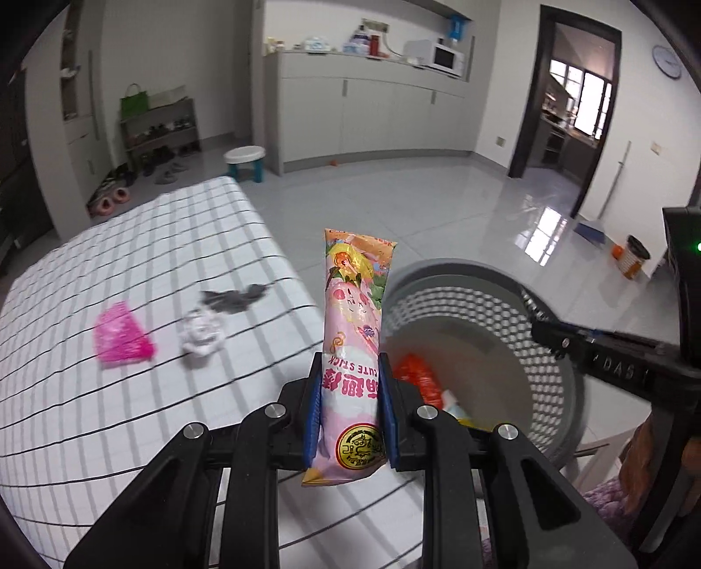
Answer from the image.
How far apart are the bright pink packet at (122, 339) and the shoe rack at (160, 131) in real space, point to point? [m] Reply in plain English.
Around 2.758 m.
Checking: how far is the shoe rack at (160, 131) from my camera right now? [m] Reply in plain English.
The camera is 1.753 m from the shoe rack at (160, 131).
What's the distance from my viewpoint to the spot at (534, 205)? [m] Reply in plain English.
Roughly 1.715 m from the viewpoint.
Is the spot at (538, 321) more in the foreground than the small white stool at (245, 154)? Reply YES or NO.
YES
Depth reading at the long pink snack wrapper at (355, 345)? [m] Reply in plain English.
The camera is 0.103 m from the long pink snack wrapper at (355, 345).
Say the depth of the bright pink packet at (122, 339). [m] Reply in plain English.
The camera is 0.199 m from the bright pink packet at (122, 339).
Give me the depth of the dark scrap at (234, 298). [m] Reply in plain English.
It's about 0.254 m away.
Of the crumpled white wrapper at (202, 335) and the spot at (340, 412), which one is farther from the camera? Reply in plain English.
The crumpled white wrapper at (202, 335) sits farther back.
